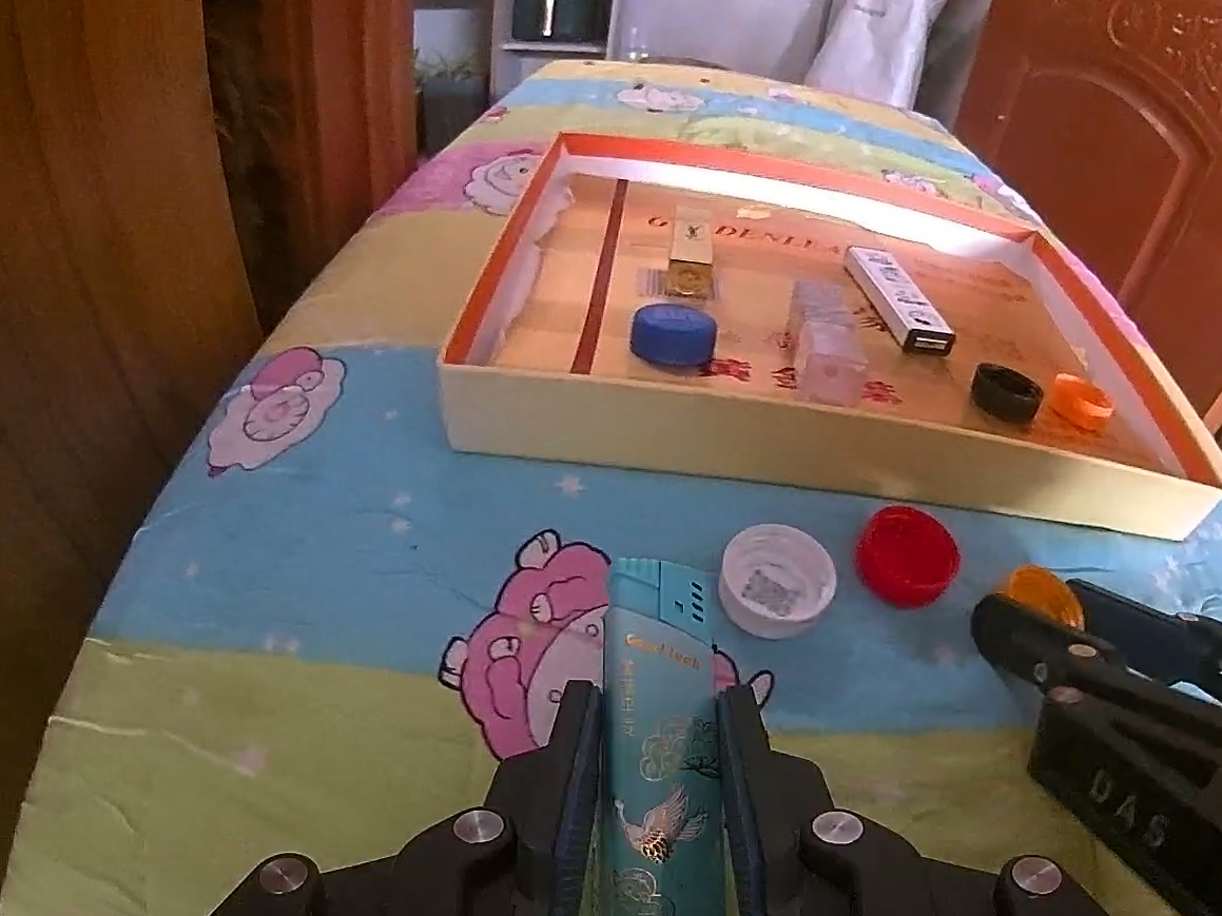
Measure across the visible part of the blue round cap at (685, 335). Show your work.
Real span ≈ 2.9 cm
Endpoints: (631, 335), (716, 335)
Span in the image = 716 - 631 = 85 px
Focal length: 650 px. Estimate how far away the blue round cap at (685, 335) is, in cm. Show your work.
Distance from the camera = focal length × real span / span in the image = 650 × 2.9 / 85 = 22.2 cm
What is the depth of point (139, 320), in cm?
16.3
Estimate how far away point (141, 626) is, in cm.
14.0
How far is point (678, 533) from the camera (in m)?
0.186
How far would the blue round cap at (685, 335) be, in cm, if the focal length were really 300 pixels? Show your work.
Distance from the camera = focal length × real span / span in the image = 300 × 2.9 / 85 = 10.2 cm
